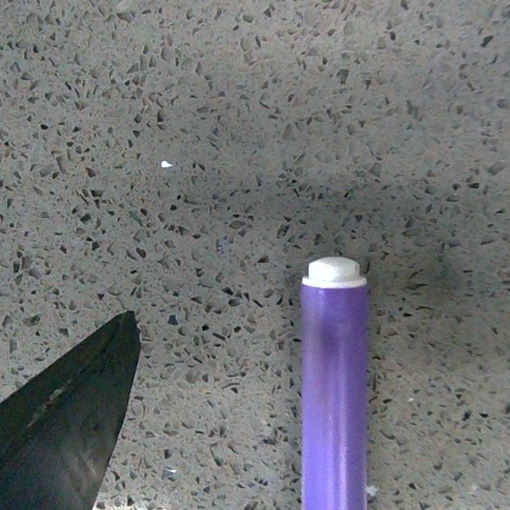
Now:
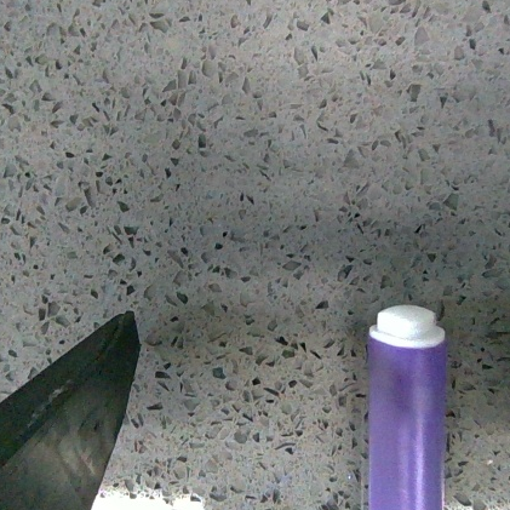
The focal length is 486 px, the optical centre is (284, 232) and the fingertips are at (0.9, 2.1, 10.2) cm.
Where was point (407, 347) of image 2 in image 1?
[331, 287]
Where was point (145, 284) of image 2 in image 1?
[109, 240]
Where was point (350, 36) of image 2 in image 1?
[288, 28]
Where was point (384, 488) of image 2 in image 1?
[314, 421]
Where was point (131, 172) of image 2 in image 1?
[98, 142]
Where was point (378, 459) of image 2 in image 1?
[308, 391]
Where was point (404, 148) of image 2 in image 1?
[334, 123]
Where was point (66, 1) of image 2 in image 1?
out of view
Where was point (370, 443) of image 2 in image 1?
[303, 380]
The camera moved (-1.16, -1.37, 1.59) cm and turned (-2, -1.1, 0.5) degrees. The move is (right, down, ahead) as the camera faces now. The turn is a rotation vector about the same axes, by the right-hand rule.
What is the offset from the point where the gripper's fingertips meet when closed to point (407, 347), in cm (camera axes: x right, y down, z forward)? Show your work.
Match in image 1: (331, 287)
Lens distortion: small
With the camera's turn undone = (331, 287) rotated by (2, 1.1, -0.5) degrees = (341, 270)
Disparity in y = 270 − 347 = -77 px
Pixels from centre = 270 − 232 = 38 px
Depth = (focal length × move down − pixels from centre × move ahead) / disparity = (486 × (-1.37) − 38 × 1.59) / (-77) = (-665.82 − 60.42) / (-77) = -726.24 / (-77) = 9.4 cm
Right of the camera = (x − centre x) × depth / focal length = (407 − 284) × 9.4 / 486 = 2.4 cm
Down from the camera = (y − centre y) × depth / focal length = (347 − 232) × 9.4 / 486 = 2.2 cm
From the fingertips = (right, down, depth) − fingertips = (2.4, 2.2, 9.4) − (0.9, 2.1, 10.2) = (1.5, 0.1, -0.8) cm
Between the fingers? yes
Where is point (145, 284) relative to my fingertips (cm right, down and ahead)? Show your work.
Match in image 1: (109, 240)
Lens distortion: small
With the camera's turn undone = (109, 240) rotated by (2, 1.1, -0.5) degrees = (119, 225)
Disparity in y = 225 − 284 = -59 px
Pixels from centre = 225 − 232 = -7 px
Depth = (focal length × move down − pixels from centre × move ahead) / disparity = (486 × (-1.37) − (-7) × 1.59) / (-59) = (-665.82 − (-11.13)) / (-59) = -654.69 / (-59) = 11.1 cm
Right of the camera = (x − centre x) × depth / focal length = (145 − 284) × 11.1 / 486 = -3.2 cm
Down from the camera = (y − centre y) × depth / focal length = (284 − 232) × 11.1 / 486 = 1.2 cm
From the fingertips = (right, down, depth) − fingertips = (-3.2, 1.2, 11.1) − (0.9, 2.1, 10.2) = (-4.1, -0.9, 0.9) cm
Between the fingers? maybe
